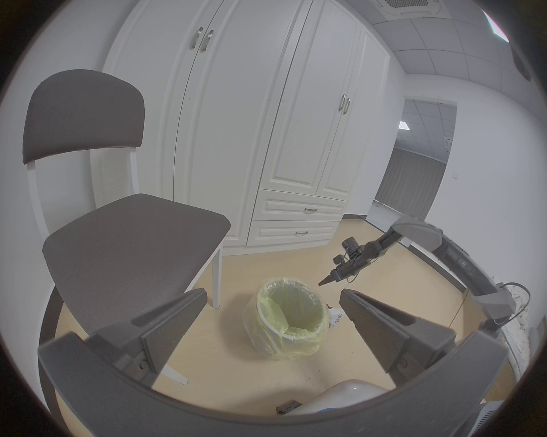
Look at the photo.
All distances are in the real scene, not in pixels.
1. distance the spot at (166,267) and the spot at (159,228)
12.2 centimetres.
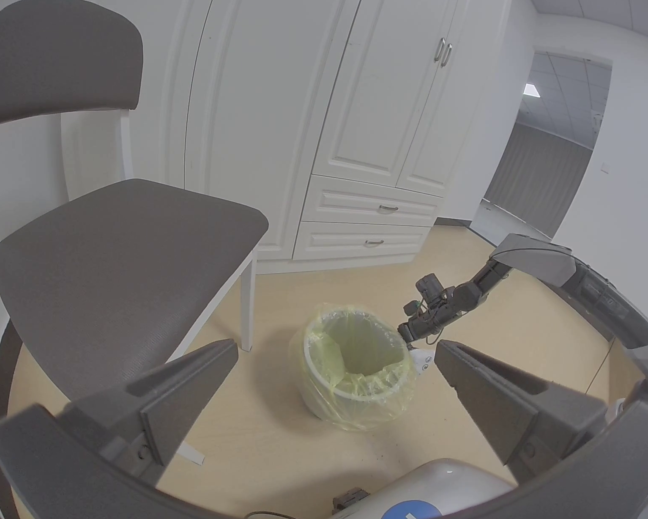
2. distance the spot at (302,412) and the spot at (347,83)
95.1 centimetres.
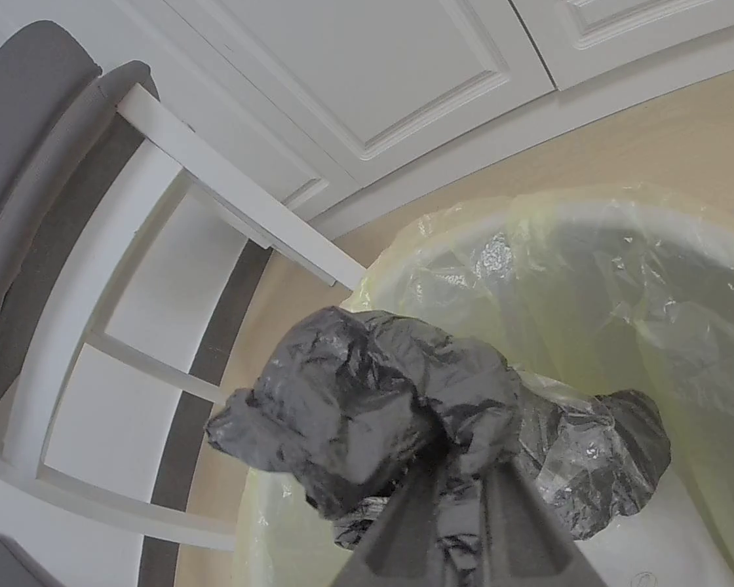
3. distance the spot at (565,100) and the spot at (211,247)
101.1 centimetres.
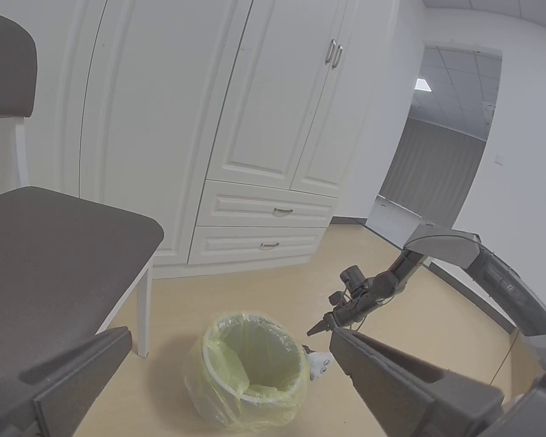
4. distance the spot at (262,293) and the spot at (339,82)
99.1 centimetres.
